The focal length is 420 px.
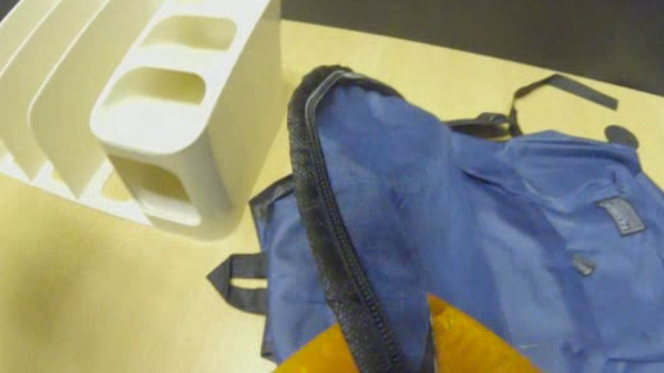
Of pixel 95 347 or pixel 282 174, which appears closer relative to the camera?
pixel 95 347

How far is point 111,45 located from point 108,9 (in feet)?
0.153

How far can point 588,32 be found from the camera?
1.702 ft

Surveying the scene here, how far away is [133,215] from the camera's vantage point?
425 mm

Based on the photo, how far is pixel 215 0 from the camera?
15.94 inches

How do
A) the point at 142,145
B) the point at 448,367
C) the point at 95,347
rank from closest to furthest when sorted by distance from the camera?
the point at 448,367
the point at 142,145
the point at 95,347

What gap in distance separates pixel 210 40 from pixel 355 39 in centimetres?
34.7

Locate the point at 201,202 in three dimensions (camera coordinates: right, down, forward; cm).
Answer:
(-11.2, 1.6, 35.2)

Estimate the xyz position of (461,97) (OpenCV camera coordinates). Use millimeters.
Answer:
(182, -145, 569)

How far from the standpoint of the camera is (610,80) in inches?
22.84

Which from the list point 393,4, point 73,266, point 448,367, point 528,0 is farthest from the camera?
point 393,4

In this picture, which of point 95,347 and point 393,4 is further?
point 393,4

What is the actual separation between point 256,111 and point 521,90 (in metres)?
0.402

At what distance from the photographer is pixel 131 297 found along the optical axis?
1.227 feet

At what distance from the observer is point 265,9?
13.78 inches

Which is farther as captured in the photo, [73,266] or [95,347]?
[73,266]

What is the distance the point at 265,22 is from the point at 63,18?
0.294 metres

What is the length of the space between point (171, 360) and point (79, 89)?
0.312 meters

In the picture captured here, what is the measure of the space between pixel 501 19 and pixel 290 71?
1.094ft

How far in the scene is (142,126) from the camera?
0.305 m

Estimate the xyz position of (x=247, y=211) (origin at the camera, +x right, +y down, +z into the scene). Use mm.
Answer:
(-87, 29, 430)

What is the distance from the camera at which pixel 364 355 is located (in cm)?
10.4

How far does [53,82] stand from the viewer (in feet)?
1.084
